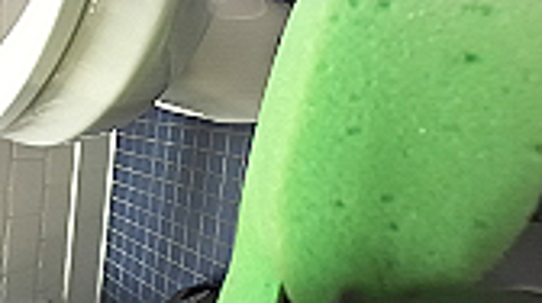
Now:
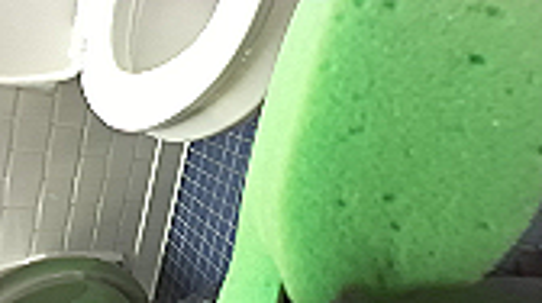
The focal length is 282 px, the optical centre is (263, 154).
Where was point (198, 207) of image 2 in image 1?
[134, 230]
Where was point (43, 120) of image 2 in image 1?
out of view
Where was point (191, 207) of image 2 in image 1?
[126, 232]
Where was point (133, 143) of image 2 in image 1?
[41, 168]
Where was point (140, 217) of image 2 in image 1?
[65, 253]
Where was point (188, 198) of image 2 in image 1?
[121, 221]
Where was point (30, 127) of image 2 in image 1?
out of view
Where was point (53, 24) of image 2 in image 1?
out of view
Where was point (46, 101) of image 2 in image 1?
out of view
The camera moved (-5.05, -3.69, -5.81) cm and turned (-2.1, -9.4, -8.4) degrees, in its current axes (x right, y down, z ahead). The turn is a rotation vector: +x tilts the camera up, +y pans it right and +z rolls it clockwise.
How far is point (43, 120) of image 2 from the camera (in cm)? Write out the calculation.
Match in image 1: out of view, so can't triangulate
Estimated depth ≈ 73.2 cm
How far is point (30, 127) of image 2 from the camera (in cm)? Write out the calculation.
Match in image 1: out of view, so can't triangulate
Estimated depth ≈ 71.9 cm
